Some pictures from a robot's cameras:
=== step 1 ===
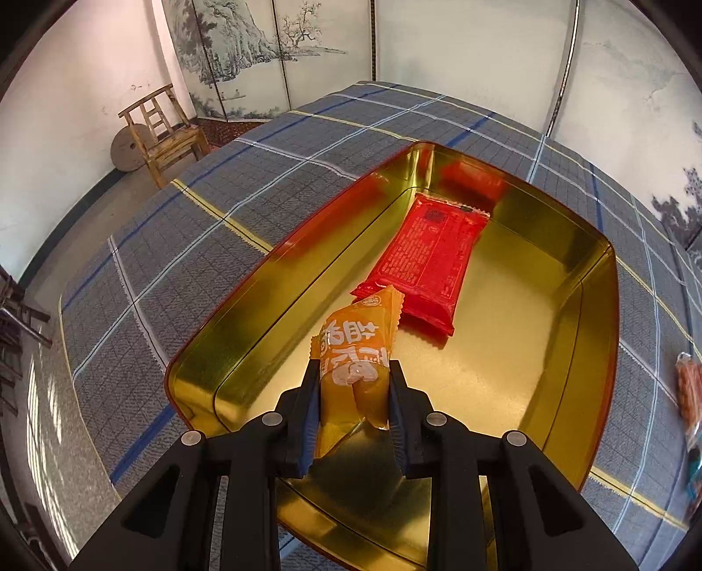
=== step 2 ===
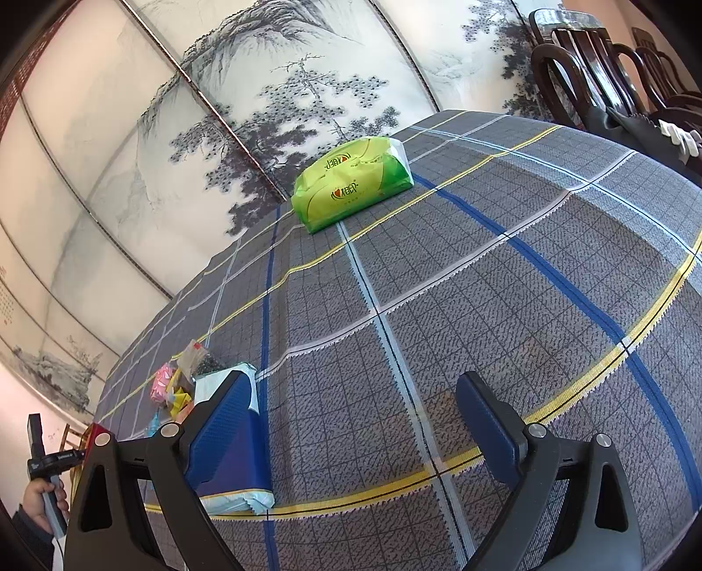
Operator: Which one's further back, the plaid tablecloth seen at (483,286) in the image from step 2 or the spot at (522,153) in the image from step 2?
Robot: the spot at (522,153) in the image from step 2
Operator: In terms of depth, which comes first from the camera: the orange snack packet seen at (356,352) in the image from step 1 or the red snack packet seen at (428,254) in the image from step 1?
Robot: The nearer one is the orange snack packet.
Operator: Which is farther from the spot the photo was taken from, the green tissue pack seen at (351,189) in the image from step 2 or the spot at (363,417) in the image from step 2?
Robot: The green tissue pack seen at (351,189) in the image from step 2 sits farther back.
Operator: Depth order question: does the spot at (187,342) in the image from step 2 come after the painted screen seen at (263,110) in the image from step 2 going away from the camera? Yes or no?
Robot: no
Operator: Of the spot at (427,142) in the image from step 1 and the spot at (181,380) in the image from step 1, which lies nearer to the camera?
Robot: The spot at (181,380) in the image from step 1 is the nearer one.
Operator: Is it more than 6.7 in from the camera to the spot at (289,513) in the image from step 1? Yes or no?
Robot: no
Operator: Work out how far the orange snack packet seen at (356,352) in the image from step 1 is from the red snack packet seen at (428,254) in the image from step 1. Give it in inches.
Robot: Close to 3.7 in.
